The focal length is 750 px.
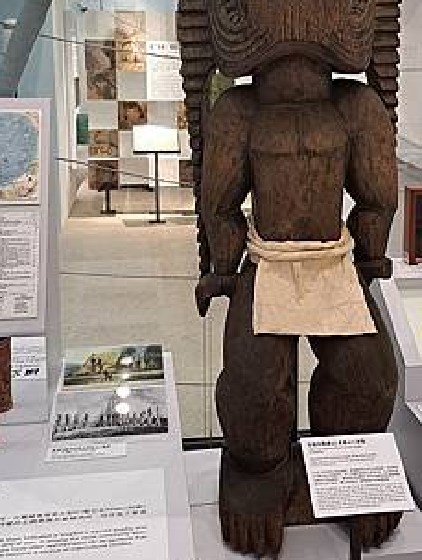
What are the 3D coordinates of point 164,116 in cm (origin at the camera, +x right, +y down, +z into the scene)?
(-17, -62, 280)

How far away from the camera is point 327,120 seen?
1.38m

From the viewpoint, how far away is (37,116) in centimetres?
178

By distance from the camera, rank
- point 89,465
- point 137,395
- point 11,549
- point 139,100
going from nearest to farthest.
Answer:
point 11,549, point 89,465, point 137,395, point 139,100

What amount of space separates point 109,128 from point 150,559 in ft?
6.05

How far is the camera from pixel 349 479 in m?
1.08

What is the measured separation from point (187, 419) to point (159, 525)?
1.24 m

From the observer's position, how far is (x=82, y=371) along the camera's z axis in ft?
6.81

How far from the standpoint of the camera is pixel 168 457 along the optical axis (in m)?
1.65

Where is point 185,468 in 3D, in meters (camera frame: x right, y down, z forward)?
(-0.06, 0.42, 1.78)

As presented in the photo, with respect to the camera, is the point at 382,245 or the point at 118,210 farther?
the point at 118,210

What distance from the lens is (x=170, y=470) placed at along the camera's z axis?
5.25 feet

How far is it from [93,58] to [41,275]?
4.06 feet

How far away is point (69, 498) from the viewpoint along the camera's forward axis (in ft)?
4.94

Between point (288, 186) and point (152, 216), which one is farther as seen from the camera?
point (152, 216)

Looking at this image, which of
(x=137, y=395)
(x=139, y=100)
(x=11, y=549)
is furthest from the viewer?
(x=139, y=100)

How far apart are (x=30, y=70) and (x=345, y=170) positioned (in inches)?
67.0

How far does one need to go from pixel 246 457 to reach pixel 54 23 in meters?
2.02

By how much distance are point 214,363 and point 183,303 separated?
730mm

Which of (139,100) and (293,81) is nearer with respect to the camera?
(293,81)

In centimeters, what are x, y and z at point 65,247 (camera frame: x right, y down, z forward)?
(-65, -15, 344)

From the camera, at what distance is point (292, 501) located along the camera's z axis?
160 cm

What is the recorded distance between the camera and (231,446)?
5.06 feet
